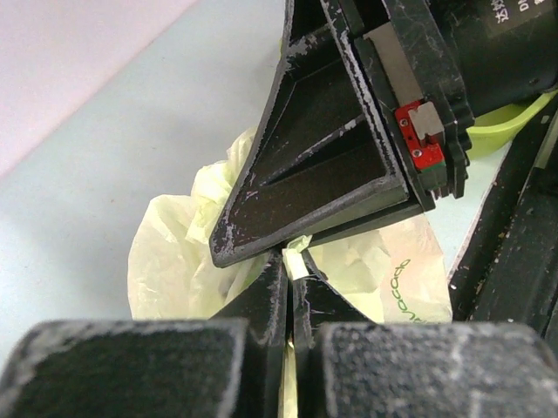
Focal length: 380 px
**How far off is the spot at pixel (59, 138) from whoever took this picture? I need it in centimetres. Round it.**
Measured from the camera, the spot at pixel (59, 138) is 69 centimetres away.

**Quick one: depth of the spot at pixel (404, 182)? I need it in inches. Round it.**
From the lens, the spot at pixel (404, 182) is about 4 inches away.

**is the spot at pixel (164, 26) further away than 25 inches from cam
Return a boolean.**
true

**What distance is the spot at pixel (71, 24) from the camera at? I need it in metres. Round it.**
The distance from the camera to the spot at pixel (71, 24) is 0.67 metres.

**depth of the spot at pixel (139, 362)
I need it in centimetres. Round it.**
In camera coordinates, the spot at pixel (139, 362) has a depth of 3 centimetres.

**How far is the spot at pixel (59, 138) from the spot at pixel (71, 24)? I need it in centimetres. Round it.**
Measured point to point, the spot at pixel (59, 138) and the spot at pixel (71, 24) are 20 centimetres apart.

